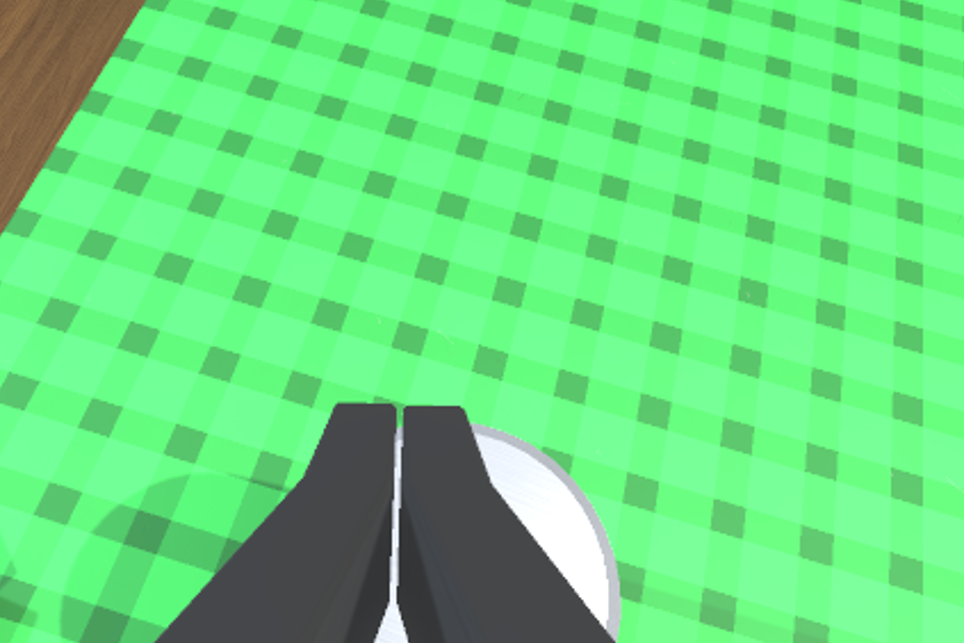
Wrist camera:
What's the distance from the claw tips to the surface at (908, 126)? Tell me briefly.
About 37 centimetres from the surface at (908, 126).

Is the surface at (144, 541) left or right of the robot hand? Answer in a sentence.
That's left.

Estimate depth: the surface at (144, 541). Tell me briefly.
Depth: 28 centimetres.

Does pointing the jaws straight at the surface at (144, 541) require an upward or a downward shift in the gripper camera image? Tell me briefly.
In the picture, down.

